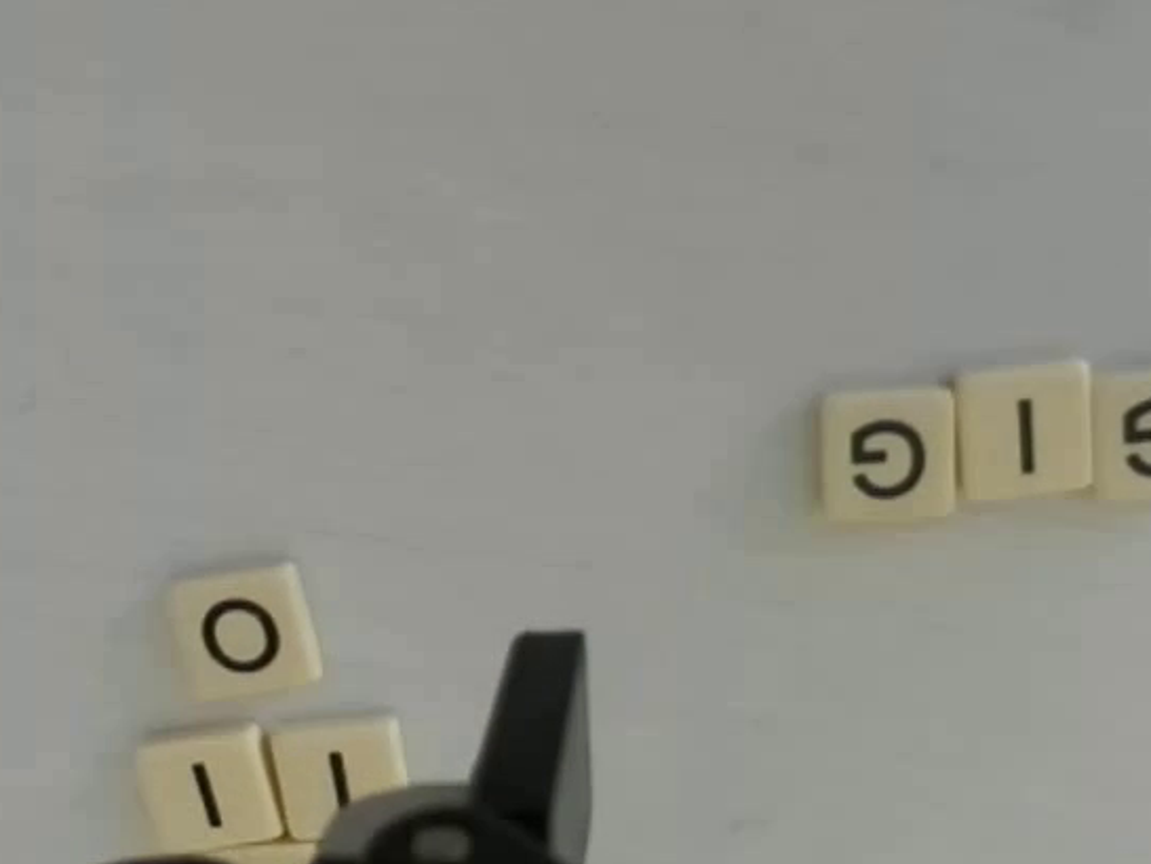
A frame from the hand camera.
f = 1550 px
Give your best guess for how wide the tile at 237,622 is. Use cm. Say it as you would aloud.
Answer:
Two centimetres
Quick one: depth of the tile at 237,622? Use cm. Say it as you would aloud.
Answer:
Twenty-two centimetres
